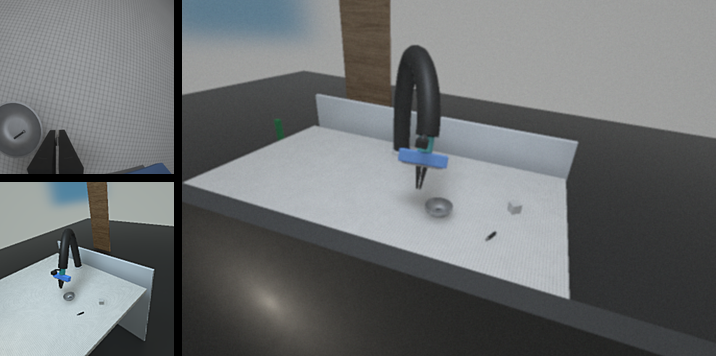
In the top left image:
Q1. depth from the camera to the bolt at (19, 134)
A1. Approximately 0.197 meters.

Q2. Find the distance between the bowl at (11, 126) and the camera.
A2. Approximately 0.200 meters.

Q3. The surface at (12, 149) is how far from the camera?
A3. Approximately 0.182 meters.

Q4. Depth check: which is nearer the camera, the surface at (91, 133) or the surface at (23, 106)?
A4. The surface at (23, 106).

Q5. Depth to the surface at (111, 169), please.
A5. Approximately 0.239 meters.

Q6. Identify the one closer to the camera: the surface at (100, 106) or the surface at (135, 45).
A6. The surface at (100, 106).

